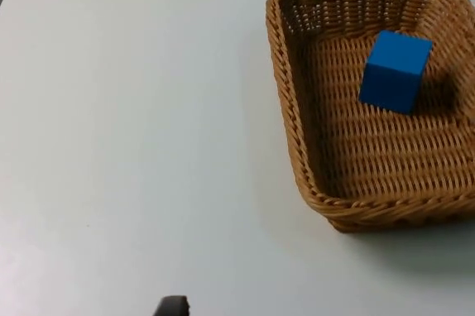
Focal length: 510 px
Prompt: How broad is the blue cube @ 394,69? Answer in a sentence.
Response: Measured across, the blue cube @ 394,69 comes to 5.0 cm.

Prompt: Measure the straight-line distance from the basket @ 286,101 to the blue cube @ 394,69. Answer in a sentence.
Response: The Euclidean distance from the basket @ 286,101 to the blue cube @ 394,69 measures 10.3 cm.

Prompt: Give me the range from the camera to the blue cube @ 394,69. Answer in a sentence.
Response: From the viewpoint of this photo, the blue cube @ 394,69 is 45.7 cm away.

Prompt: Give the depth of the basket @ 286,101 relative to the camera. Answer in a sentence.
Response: From where the picture was taken, the basket @ 286,101 is about 44.5 cm away.

